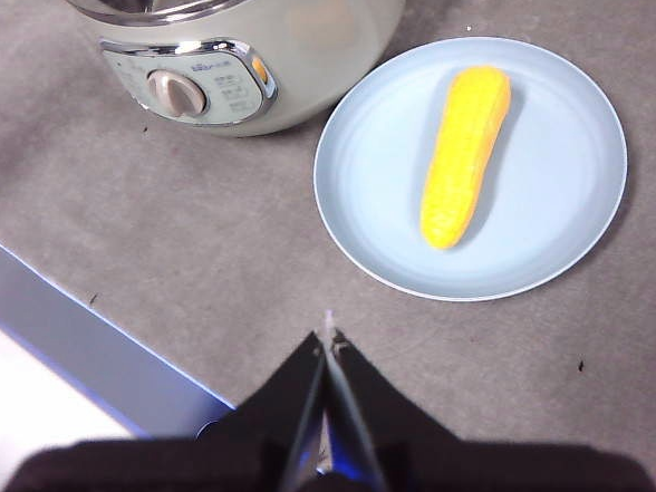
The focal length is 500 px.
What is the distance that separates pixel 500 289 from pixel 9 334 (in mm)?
375

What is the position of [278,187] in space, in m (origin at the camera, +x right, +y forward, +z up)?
(-0.039, 0.391, 0.045)

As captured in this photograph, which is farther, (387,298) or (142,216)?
(142,216)

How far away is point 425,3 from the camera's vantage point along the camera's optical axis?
0.428 m

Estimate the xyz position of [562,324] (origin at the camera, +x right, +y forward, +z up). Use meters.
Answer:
(0.140, 0.302, -0.047)

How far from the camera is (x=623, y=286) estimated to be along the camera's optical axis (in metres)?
0.302

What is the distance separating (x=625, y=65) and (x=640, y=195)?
0.343 feet

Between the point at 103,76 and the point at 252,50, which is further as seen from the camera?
the point at 103,76

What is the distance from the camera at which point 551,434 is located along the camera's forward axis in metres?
0.281

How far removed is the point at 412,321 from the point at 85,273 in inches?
10.27

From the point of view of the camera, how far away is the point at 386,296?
335mm

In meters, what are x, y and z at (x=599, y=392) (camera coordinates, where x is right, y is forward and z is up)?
(0.152, 0.283, -0.082)

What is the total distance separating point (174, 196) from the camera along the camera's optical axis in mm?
412

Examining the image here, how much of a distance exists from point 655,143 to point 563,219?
3.25 inches

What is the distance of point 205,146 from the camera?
0.425m

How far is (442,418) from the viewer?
0.977 ft

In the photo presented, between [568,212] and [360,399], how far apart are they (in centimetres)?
27.8

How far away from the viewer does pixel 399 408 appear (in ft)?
0.294

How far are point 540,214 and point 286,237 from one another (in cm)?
17.5

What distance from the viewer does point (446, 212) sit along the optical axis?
12.28 inches

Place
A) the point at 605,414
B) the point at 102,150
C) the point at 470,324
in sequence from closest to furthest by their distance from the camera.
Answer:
the point at 605,414 < the point at 470,324 < the point at 102,150

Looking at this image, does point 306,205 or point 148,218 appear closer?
point 306,205

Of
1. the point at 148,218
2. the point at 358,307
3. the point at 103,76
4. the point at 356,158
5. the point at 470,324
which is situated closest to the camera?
the point at 470,324
